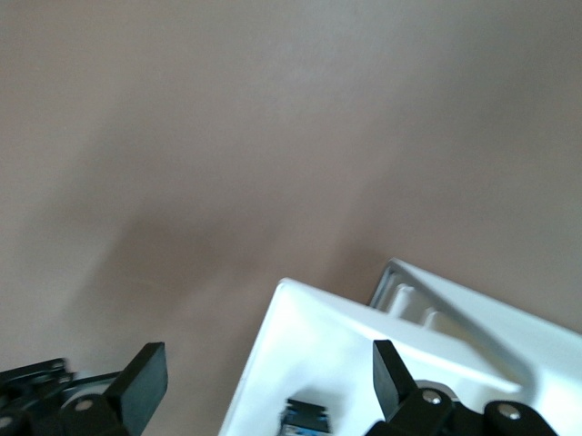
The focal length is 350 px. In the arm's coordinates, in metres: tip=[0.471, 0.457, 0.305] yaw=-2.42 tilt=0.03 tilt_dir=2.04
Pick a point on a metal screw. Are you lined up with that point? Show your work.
Metal screw: at (507, 411)
Where the gripper would land: (277, 291)
Offset right in the picture ≈ 0.069 m
Offset up in the picture ≈ 0.016 m (as if seen from straight overhead; perspective puts the point's pixel below the landing spot)
Picture right, in the arm's axes = (cos(yaw), sin(yaw)) = (cos(-2.42), sin(-2.42)) = (-0.751, -0.661)
Picture up, in the arm's axes = (-sin(yaw), cos(yaw)) = (0.661, -0.751)
Move = offset right × picture right + offset up × picture up = 0.069 × (-0.751, -0.661) + 0.016 × (0.661, -0.751) = (-0.041, -0.058) m
New position = tip + move = (0.471, 0.457) + (-0.041, -0.058) = (0.430, 0.399) m
Length of the move = √((-0.041)² + (-0.058)²) = 0.071 m
Lined up (within 0.02 m)? 0.071 ≥ 0.02, so no
